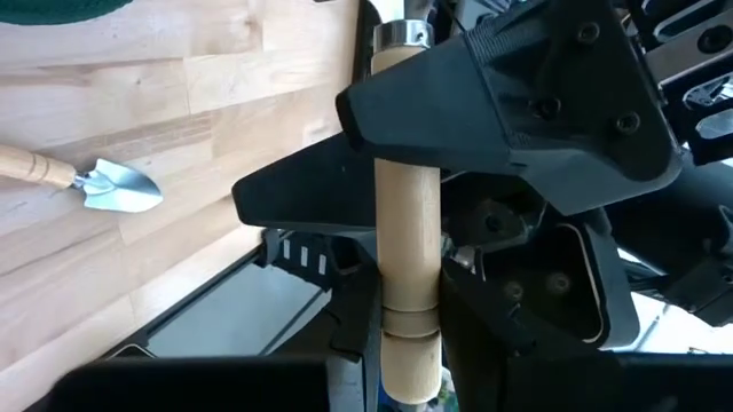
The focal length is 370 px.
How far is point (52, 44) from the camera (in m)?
0.216
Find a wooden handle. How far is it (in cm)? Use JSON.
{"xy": [26, 166], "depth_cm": 21.4}
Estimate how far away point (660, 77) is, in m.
0.101
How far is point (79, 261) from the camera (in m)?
0.270
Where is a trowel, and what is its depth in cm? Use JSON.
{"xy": [120, 190], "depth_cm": 27.8}
